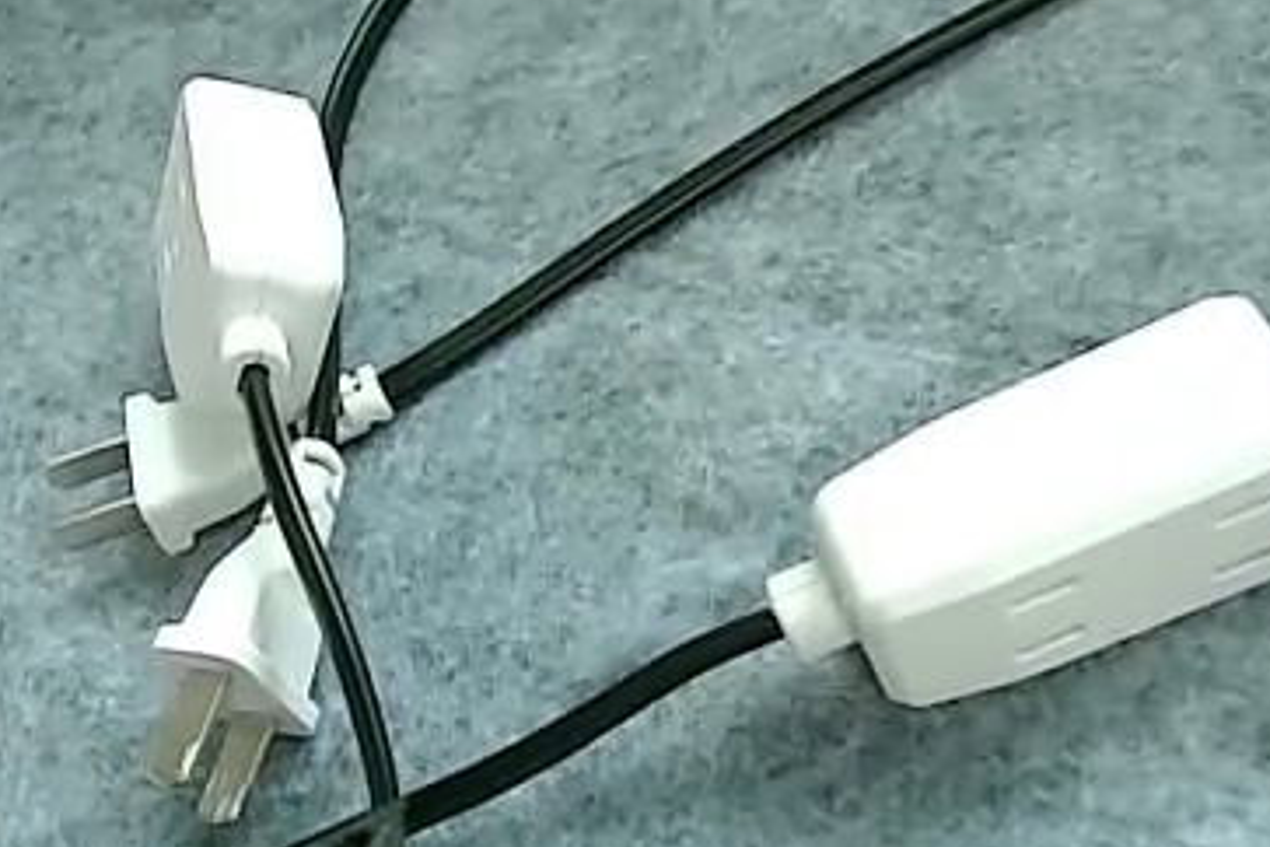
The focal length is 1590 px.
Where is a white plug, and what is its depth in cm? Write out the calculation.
Location: (1131, 484)
Opposite edges: (999, 395), (1109, 641)
Size in the image = √((1109 − 999)² + (641 − 395)²) = 269 px
Actual size ≈ 2.8 cm
Distance from the camera = focal length × actual size / size in the image = 1590 × 2.8 / 269 = 16.6 cm
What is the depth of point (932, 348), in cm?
20.1
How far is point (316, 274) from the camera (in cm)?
20.1
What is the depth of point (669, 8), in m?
0.245
